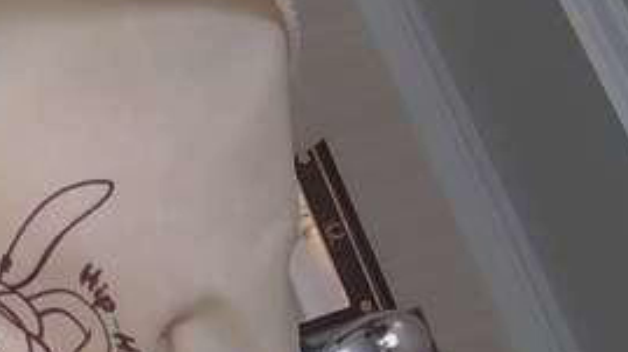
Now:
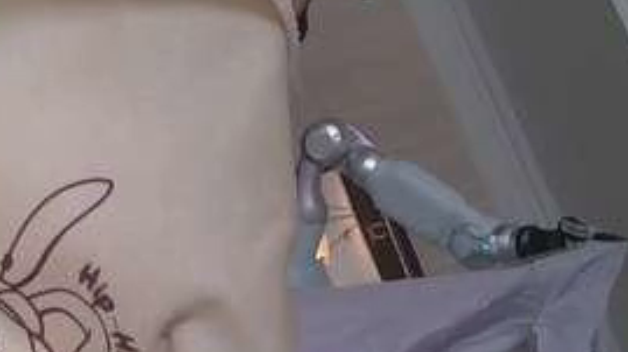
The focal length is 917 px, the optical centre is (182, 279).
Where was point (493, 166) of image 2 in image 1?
[447, 165]
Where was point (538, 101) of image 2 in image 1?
[489, 100]
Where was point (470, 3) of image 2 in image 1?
[420, 4]
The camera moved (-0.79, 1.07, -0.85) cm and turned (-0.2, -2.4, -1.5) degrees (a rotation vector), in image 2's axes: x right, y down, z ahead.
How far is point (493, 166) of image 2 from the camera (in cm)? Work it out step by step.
Match in image 1: (447, 165)
Lens distortion: small
Without the rotation = (447, 165) rotated by (0.2, 2.4, 1.5) degrees = (492, 168)
Shift in y = 168 - 166 = 2 px, too small to triangulate
Estimated depth ~ 375.1 cm
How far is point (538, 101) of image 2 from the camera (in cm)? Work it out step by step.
Match in image 1: (489, 100)
Lens distortion: small
Without the rotation = (489, 100) rotated by (0.2, 2.4, 1.5) degrees = (537, 103)
Shift in y = 103 - 101 = 2 px, too small to triangulate
Estimated depth ~ 351.8 cm
